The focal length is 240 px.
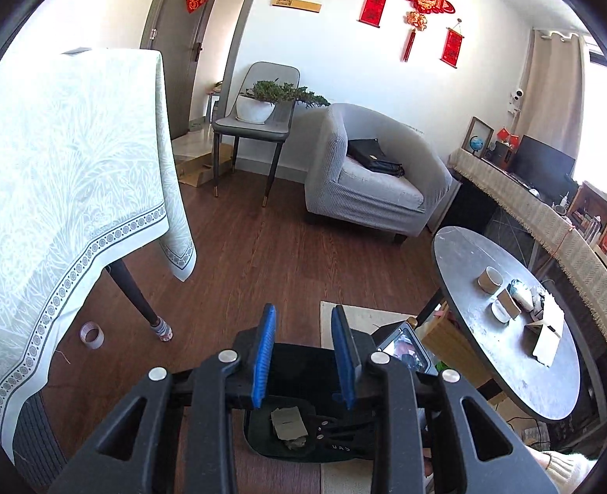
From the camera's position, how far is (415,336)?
0.689 ft

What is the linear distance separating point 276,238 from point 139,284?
0.665m

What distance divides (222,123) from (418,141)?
3.772 ft

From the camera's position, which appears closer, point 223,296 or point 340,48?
point 223,296

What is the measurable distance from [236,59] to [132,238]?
1583mm

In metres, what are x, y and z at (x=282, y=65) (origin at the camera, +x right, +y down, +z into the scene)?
(-0.139, -1.182, 1.234)

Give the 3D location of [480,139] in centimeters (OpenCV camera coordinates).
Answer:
(136.1, -83.8, 133.8)

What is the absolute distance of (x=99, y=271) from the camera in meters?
0.242

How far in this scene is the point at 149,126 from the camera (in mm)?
247

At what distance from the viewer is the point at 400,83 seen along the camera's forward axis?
4.180 ft

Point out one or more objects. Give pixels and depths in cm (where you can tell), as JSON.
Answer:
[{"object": "small crumpled scrap", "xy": [294, 444], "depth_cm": 44.5}, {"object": "grey armchair", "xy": [368, 179], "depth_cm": 109.3}, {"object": "round dark table", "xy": [482, 261], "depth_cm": 37.9}, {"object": "plant", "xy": [259, 109], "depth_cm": 113.7}, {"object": "card", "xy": [288, 422], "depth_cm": 49.0}, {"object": "pale cloth", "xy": [72, 187]}]

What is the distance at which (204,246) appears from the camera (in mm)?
990

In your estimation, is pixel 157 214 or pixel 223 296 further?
pixel 223 296

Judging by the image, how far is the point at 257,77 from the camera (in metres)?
1.237

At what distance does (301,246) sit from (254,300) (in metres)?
0.410

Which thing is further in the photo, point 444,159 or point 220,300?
point 444,159

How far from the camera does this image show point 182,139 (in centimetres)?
210.1

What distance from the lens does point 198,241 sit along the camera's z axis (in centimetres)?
100.2
